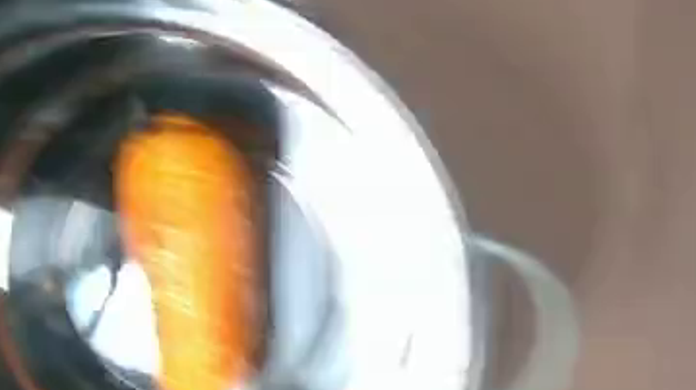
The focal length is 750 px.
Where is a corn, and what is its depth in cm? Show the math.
Pixel: (190, 266)
Edges: (145, 278), (261, 262)
Size in the image = √((261 - 145)² + (278 - 262)²) = 117 px
Actual size ≈ 5.0 cm
Depth = focal length × actual size / size in the image = 750 × 5.0 / 117 = 32.1 cm
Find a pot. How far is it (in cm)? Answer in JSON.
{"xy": [392, 303], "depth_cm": 34.6}
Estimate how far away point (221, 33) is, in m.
0.294
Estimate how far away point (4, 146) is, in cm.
32.9
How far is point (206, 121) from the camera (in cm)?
33.7
